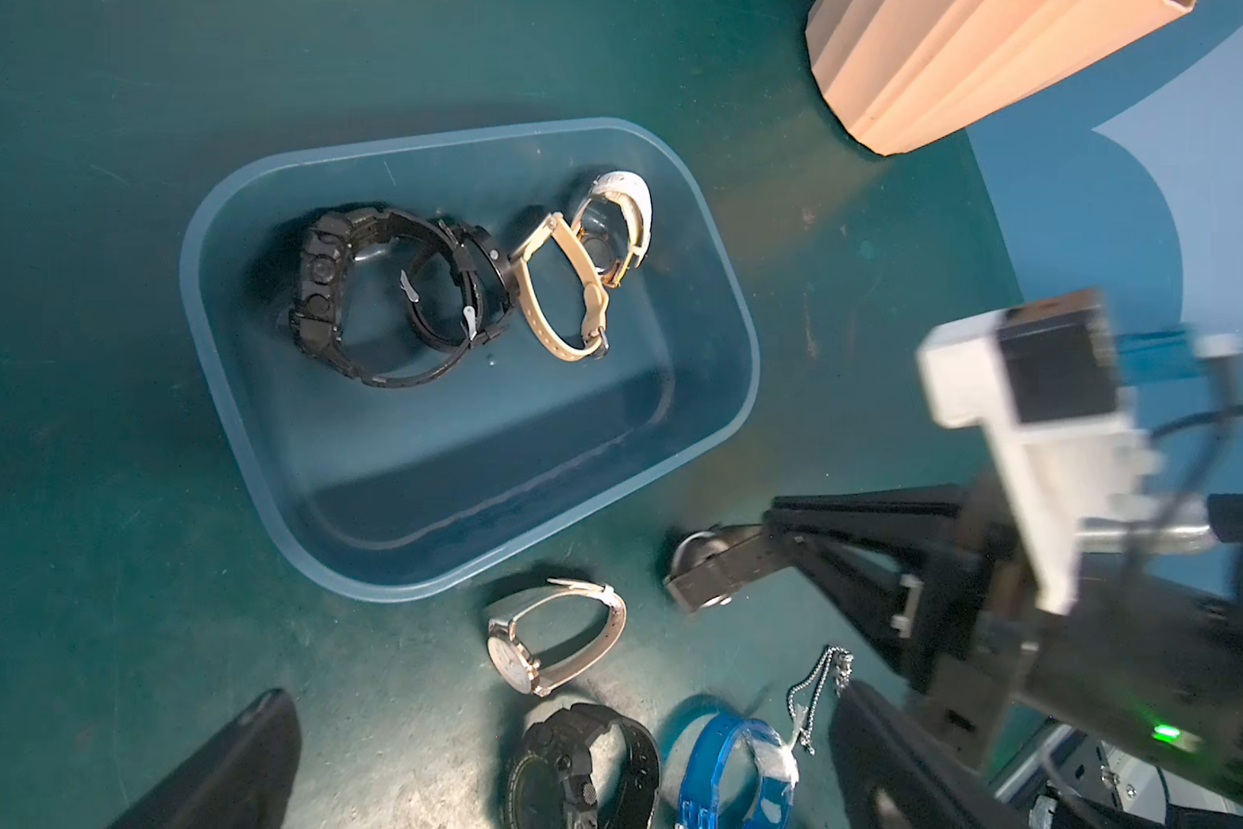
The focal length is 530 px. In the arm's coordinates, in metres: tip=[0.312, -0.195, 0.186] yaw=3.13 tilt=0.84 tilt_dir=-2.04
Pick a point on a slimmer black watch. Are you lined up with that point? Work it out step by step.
Slimmer black watch: at (457, 290)
Where the gripper would land if lowered vertically: (433, 606)
Error right in the image ≈ 0.014 m
Error up in the image ≈ 0.137 m
Image right, in the arm's axes = (cos(yaw), sin(yaw)) = (cos(3.13), sin(3.13)) = (-1.000, 0.012)
Image up, in the arm's axes = (-sin(yaw), cos(yaw)) = (-0.012, -1.000)
Move = error right × image right + error up × image up = 0.014 × (-1.000, 0.012) + 0.137 × (-0.012, -1.000) = (-0.016, -0.137) m
Goal = tip + move = (0.312, -0.195) + (-0.016, -0.137) = (0.296, -0.332) m
Distance to move = √((-0.016)² + (-0.137)²) = 0.138 m
Lined up (within 0.02 m)? 0.138 ≥ 0.02, so no
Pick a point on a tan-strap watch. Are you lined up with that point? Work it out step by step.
Tan-strap watch: at (564, 290)
Where the gripper would land if lowered vertically: (433, 606)
Error right in the image ≈ 0.076 m
Error up in the image ≈ 0.150 m
Image right, in the arm's axes = (cos(yaw), sin(yaw)) = (cos(3.13), sin(3.13)) = (-1.000, 0.012)
Image up, in the arm's axes = (-sin(yaw), cos(yaw)) = (-0.012, -1.000)
Move = error right × image right + error up × image up = 0.076 × (-1.000, 0.012) + 0.150 × (-0.012, -1.000) = (-0.078, -0.149) m
Goal = tip + move = (0.312, -0.195) + (-0.078, -0.149) = (0.234, -0.344) m
Distance to move = √((-0.078)² + (-0.149)²) = 0.168 m
Lined up (within 0.02 m)? 0.168 ≥ 0.02, so no
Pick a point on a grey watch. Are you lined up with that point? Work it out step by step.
Grey watch: at (699, 577)
Where the gripper would land if lowered vertically: (433, 606)
Error right in the image ≈ 0.149 m
Error up in the image ≈ 0.002 m
Image right, in the arm's axes = (cos(yaw), sin(yaw)) = (cos(3.13), sin(3.13)) = (-1.000, 0.012)
Image up, in the arm's axes = (-sin(yaw), cos(yaw)) = (-0.012, -1.000)
Move = error right × image right + error up × image up = 0.149 × (-1.000, 0.012) + 0.002 × (-0.012, -1.000) = (-0.149, 0.000) m
Goal = tip + move = (0.312, -0.195) + (-0.149, 0.000) = (0.163, -0.195) m
Distance to move = √((-0.149)² + 0.000²) = 0.149 m
Lined up (within 0.02 m)? 0.149 ≥ 0.02, so no
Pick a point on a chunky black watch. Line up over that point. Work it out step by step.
Chunky black watch: at (324, 290)
Where the gripper would land if lowered vertically: (433, 606)
Error right in the image ≈ -0.047 m
Error up in the image ≈ 0.109 m
Image right, in the arm's axes = (cos(yaw), sin(yaw)) = (cos(3.13), sin(3.13)) = (-1.000, 0.012)
Image up, in the arm's axes = (-sin(yaw), cos(yaw)) = (-0.012, -1.000)
Move = error right × image right + error up × image up = -0.047 × (-1.000, 0.012) + 0.109 × (-0.012, -1.000) = (0.046, -0.110) m
Goal = tip + move = (0.312, -0.195) + (0.046, -0.110) = (0.358, -0.305) m
Distance to move = √(0.046² + (-0.110)²) = 0.119 m
Lined up already (within 0.02 m)? 0.119 ≥ 0.02, so no
